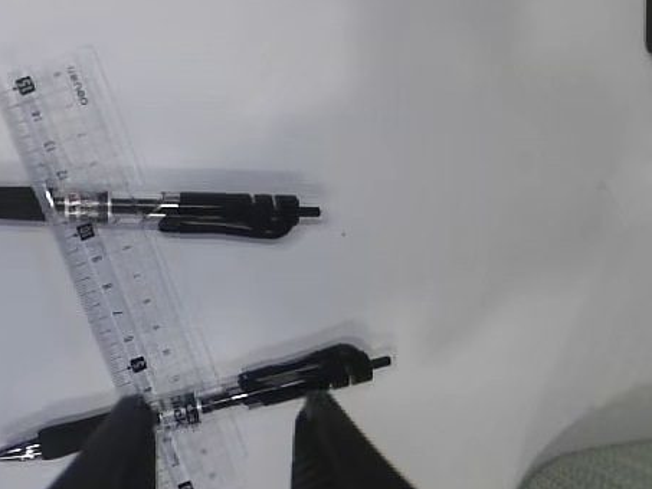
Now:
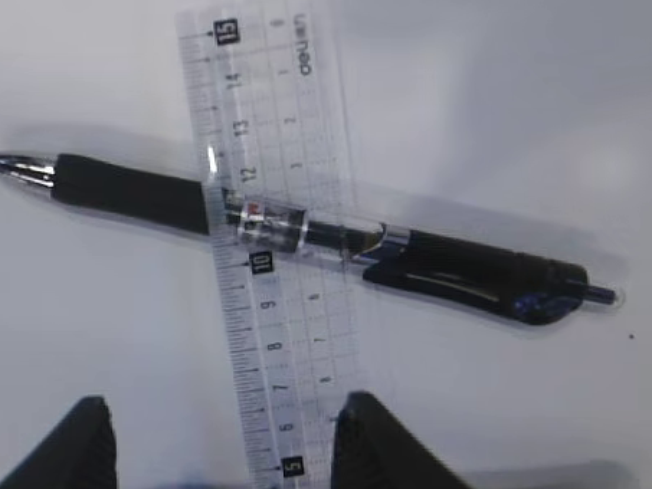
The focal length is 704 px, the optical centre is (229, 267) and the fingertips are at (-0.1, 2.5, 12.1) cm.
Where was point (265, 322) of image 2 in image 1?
[97, 271]
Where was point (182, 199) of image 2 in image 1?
[22, 200]
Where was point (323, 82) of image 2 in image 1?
[97, 107]
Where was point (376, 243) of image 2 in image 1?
[159, 205]
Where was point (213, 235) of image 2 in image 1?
[49, 220]
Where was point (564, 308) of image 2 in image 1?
[290, 225]
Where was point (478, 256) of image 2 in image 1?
[227, 201]
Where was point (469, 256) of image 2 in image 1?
[221, 203]
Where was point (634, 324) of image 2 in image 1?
[342, 227]
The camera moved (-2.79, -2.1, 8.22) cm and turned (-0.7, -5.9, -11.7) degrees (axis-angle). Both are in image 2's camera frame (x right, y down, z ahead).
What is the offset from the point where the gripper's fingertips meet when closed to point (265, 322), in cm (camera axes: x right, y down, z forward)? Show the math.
Same point in image 1: (97, 271)
Lens distortion: small
With the camera's turn undone = (97, 271) rotated by (0.7, 5.9, 11.7) degrees = (173, 243)
Shift in x = 173 - 265 = -92 px
Pixels from centre = 173 - 229 = -56 px
Depth = (focal length × move right - pixels from centre × move ahead) / shift = (704 × (-2.79) - (-56) × 8.22) / (-92) = (-1964.16 - (-460.32)) / (-92) = -1503.84 / (-92) = 16.3 cm
Right of the camera = (x - centre x) × depth / focal length = (265 - 229) × 16.3 / 704 = 0.8 cm
Down from the camera = (y - centre y) × depth / focal length = (322 - 267) × 16.3 / 704 = 1.3 cm
Offset = (right, down, depth) - fingertips = (0.8, 1.3, 16.3) - (-0.1, 2.5, 12.1) = (0.9, -1.2, 4.2) cm
If I closed now, would that point be between the fingertips? no
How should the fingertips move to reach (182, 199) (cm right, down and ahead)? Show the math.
Same point in image 1: (22, 200)
Lens distortion: small
With the camera's turn undone = (22, 200) rotated by (0.7, 5.9, 11.7) degrees = (116, 161)
Shift in x = 116 - 182 = -66 px
Pixels from centre = 116 - 229 = -113 px
Depth = (focal length × move right - pixels from centre × move ahead) / shift = (704 × (-2.79) - (-113) × 8.22) / (-66) = (-1964.16 - (-928.86)) / (-66) = -1035.3 / (-66) = 15.7 cm
Right of the camera = (x - centre x) × depth / focal length = (182 - 229) × 15.7 / 704 = -1.0 cm
Down from the camera = (y - centre y) × depth / focal length = (199 - 267) × 15.7 / 704 = -1.5 cm
Offset = (right, down, depth) - fingertips = (-1.0, -1.5, 15.7) - (-0.1, 2.5, 12.1) = (-0.9, -4.0, 3.6) cm
If I closed now, would that point be between the fingertips? no
